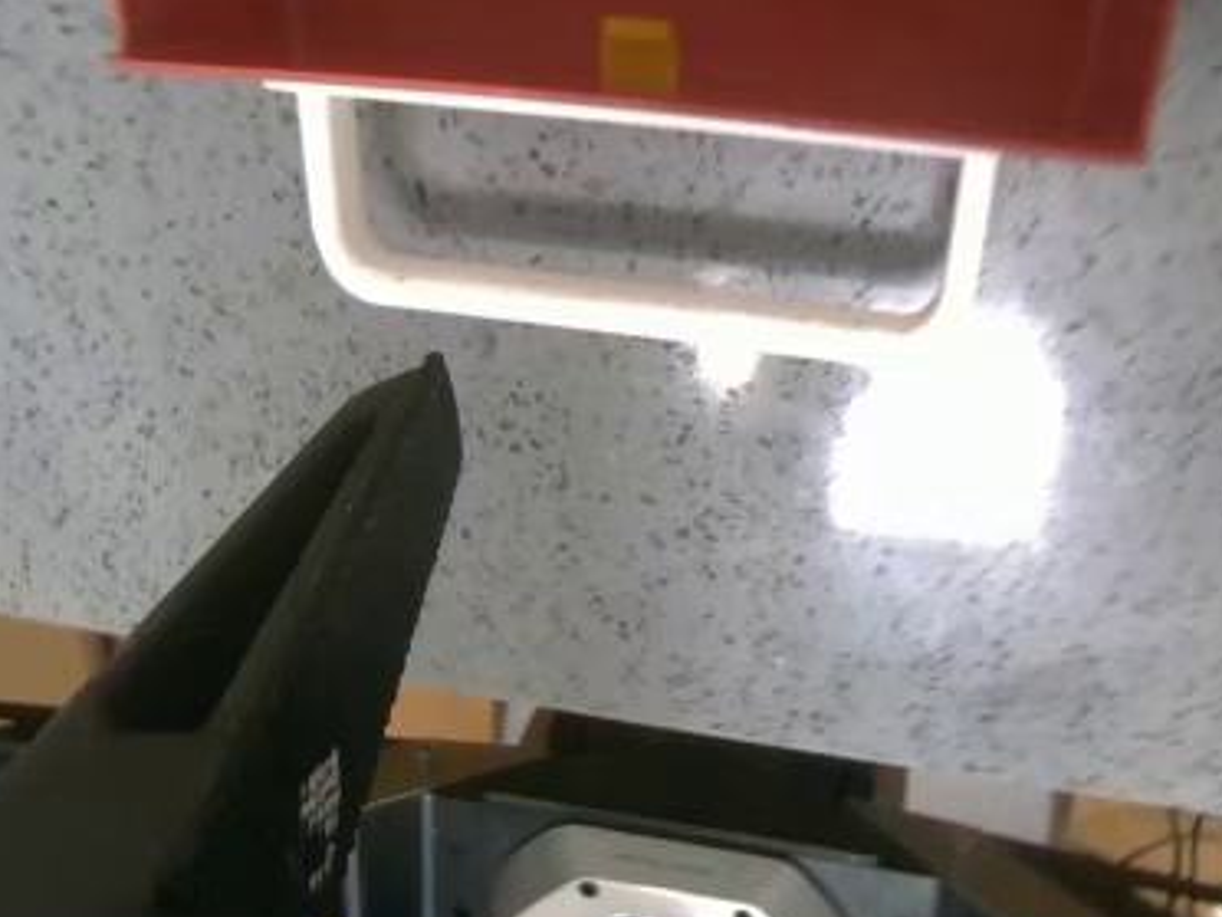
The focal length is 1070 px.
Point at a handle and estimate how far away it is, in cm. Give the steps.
Location: (461, 287)
Edges: (305, 182), (977, 265)
Span in pixels = √((977 − 305)² + (265 − 182)²) = 677 px
Physical span ≈ 14.8 cm
Depth = focal length × physical span ÷ span in pixels = 1070 × 14.8 ÷ 677 = 23.4 cm
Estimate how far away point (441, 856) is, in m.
0.43
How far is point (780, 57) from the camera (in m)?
0.25
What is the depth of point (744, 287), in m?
0.27
